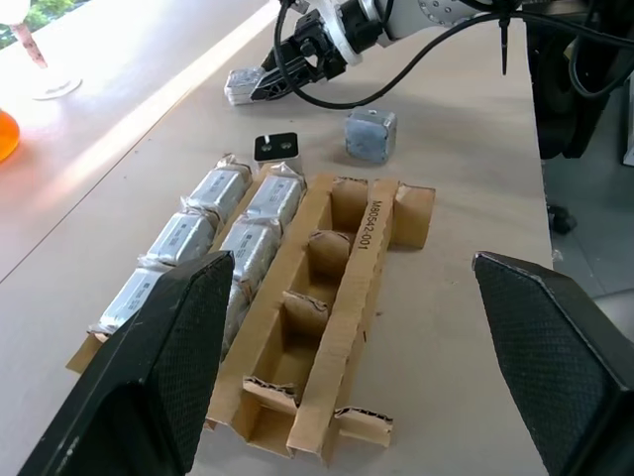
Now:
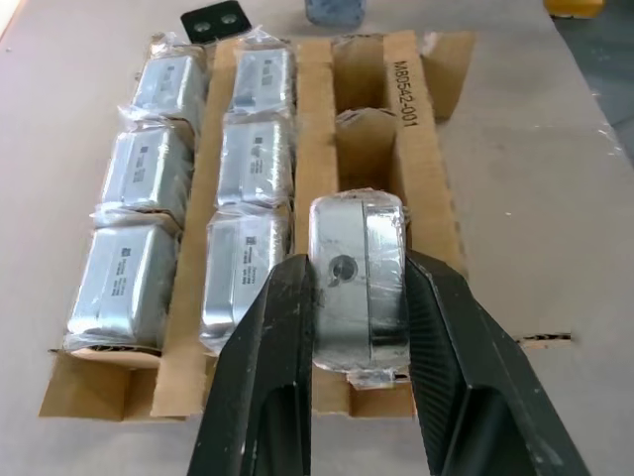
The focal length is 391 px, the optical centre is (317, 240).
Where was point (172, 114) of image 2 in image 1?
[210, 207]
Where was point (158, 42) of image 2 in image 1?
[223, 158]
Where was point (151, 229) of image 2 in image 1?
hidden
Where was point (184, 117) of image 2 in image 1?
[216, 211]
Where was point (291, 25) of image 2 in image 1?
[335, 154]
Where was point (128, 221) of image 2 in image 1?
[155, 267]
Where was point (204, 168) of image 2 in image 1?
[216, 245]
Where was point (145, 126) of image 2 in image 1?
[190, 211]
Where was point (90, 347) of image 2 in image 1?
[104, 334]
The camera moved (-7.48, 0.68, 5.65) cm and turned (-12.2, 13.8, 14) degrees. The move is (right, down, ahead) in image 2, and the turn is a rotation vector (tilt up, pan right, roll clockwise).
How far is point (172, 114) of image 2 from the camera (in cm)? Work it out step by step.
Same point in image 1: (210, 207)
Lens distortion: small
Corrected for the turn = (210, 207) rotated by (12.2, -13.8, -14) degrees = (77, 157)
Parallax in x = 77 - 172 = -95 px
Pixels from centre = 77 - 317 = -240 px
Depth = (focal length * move right - pixels from centre * move ahead) / parallax = (391 * (-7.48) - (-240) * 5.65) / (-95) = (-2924.68 - (-1356)) / (-95) = -1568.68 / (-95) = 16.5 cm
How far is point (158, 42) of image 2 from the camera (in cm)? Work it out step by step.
Same point in image 1: (223, 158)
Lens distortion: small
Corrected for the turn = (223, 158) rotated by (12.2, -13.8, -14) degrees = (73, 96)
Parallax in x = 73 - 158 = -85 px
Pixels from centre = 73 - 317 = -244 px
Depth = (focal length * move right - pixels from centre * move ahead) / parallax = (391 * (-7.48) - (-244) * 5.65) / (-85) = (-2924.68 - (-1378.6)) / (-85) = -1546.08 / (-85) = 18.2 cm
